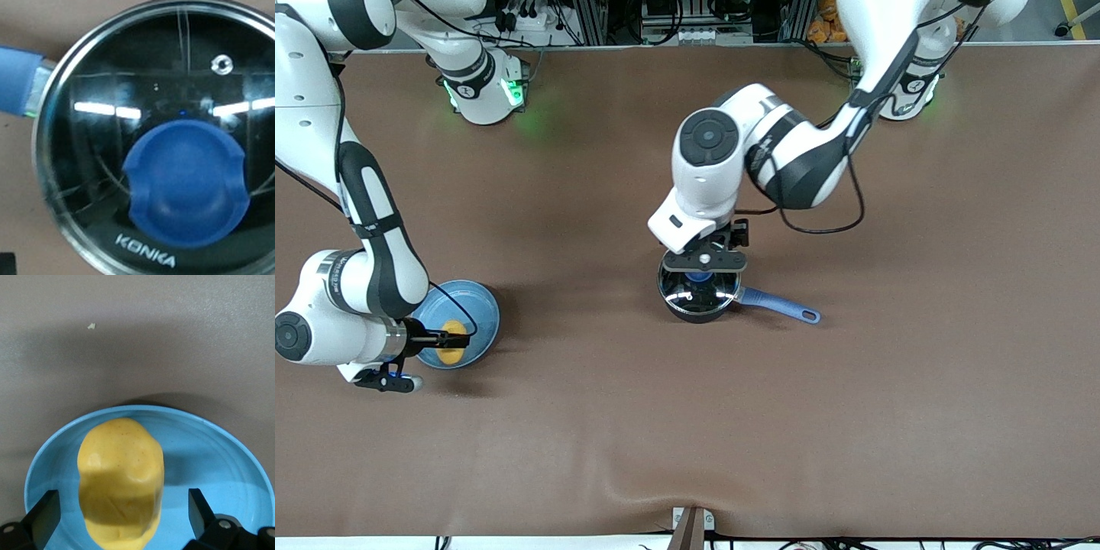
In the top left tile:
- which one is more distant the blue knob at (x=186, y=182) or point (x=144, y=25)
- point (x=144, y=25)
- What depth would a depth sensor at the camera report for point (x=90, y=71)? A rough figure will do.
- around 280 mm
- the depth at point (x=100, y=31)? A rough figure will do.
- around 261 mm
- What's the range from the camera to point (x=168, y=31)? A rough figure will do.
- around 287 mm
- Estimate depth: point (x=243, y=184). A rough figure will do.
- around 228 mm
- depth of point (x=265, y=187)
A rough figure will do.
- around 304 mm
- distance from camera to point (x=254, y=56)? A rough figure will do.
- around 279 mm
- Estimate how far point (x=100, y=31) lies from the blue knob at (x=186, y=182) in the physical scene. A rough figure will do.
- around 93 mm
